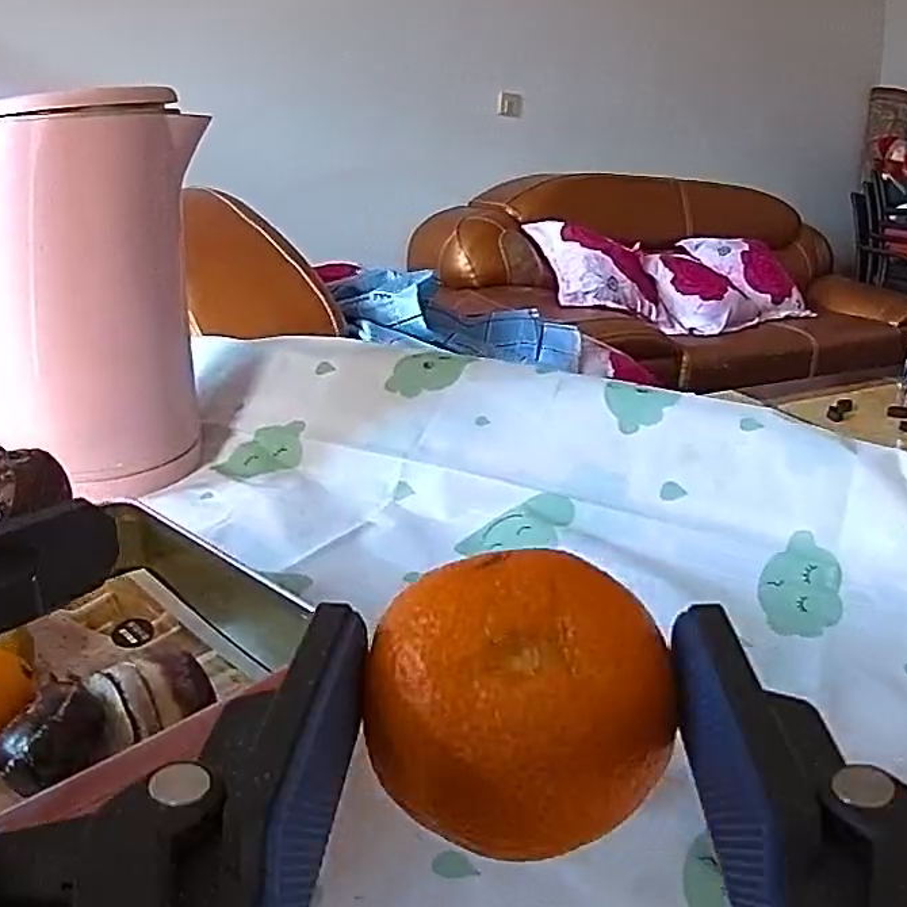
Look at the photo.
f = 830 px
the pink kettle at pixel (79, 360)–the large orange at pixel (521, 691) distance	395 millimeters
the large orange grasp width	42 millimeters
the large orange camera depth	100 millimeters
